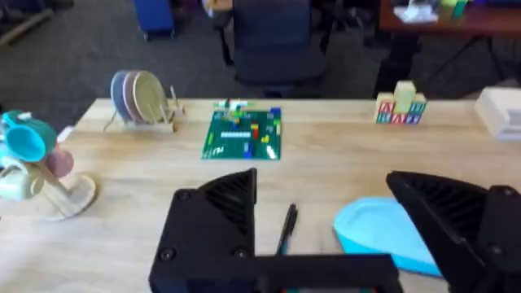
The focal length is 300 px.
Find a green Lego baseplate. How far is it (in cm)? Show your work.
Location: (230, 141)
Endpoints: (207, 135), (281, 135)
Apparent size = 281 - 207 = 74 px
True size ~ 16.2 cm
Depth = focal length * true size / apparent size = 300 * 16.2 / 74 = 65.7 cm
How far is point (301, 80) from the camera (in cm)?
161.7
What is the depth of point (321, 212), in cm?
50.3
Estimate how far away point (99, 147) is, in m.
0.645
